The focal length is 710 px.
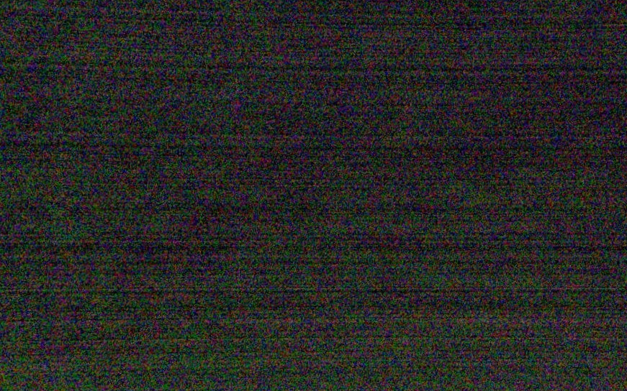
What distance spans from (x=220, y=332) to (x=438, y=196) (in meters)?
4.39

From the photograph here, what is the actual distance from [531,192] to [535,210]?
0.65 ft

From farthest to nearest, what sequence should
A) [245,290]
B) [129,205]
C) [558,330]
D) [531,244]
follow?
1. [129,205]
2. [245,290]
3. [531,244]
4. [558,330]

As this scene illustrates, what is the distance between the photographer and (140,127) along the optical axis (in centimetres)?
1282

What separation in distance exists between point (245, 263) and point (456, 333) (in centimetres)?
390

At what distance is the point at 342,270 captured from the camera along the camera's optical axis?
9.38 m

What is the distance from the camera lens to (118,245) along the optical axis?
41.9 ft

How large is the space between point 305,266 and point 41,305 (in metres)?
10.3

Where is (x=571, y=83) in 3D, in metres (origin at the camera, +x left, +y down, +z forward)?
(-2.73, -1.18, 7.29)

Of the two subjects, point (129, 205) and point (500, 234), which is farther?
point (129, 205)

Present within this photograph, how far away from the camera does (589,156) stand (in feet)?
23.4

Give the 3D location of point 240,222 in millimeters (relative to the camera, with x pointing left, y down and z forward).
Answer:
(1121, 428, 11715)

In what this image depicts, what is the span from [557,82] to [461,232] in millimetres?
1988

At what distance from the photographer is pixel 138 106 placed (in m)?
10.7

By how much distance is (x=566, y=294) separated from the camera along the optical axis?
23.5 feet

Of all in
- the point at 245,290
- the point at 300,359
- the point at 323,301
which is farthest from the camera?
the point at 245,290

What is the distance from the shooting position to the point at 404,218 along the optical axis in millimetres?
8907

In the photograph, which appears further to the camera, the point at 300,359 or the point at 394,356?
the point at 300,359

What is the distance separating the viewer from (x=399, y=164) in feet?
29.9

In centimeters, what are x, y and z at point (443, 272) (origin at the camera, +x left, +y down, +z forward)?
(-153, 87, 823)

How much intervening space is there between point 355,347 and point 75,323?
390 inches

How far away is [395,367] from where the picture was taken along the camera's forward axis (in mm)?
7630

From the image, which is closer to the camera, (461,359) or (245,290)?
(461,359)
